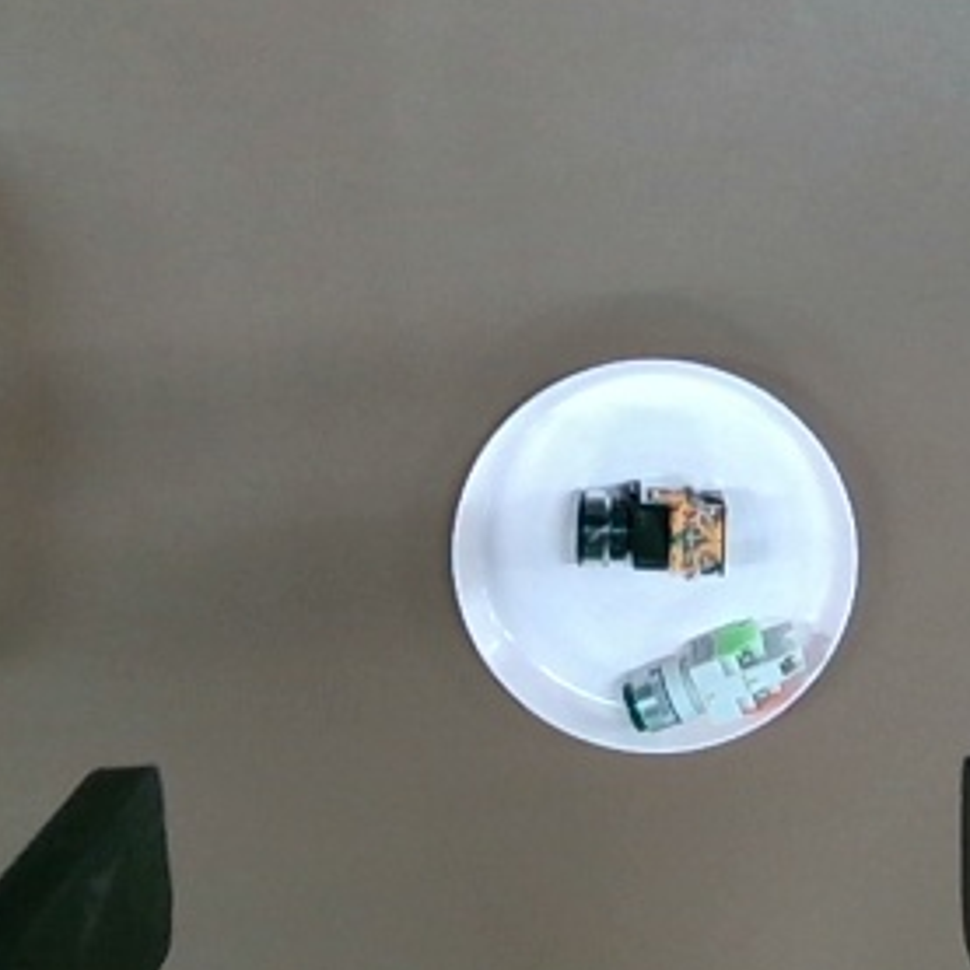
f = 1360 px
**Question:** How wide should I open the fingers to get around the white plate at (562, 625)? Say it as you would aloud.
**Answer:** Seven inches

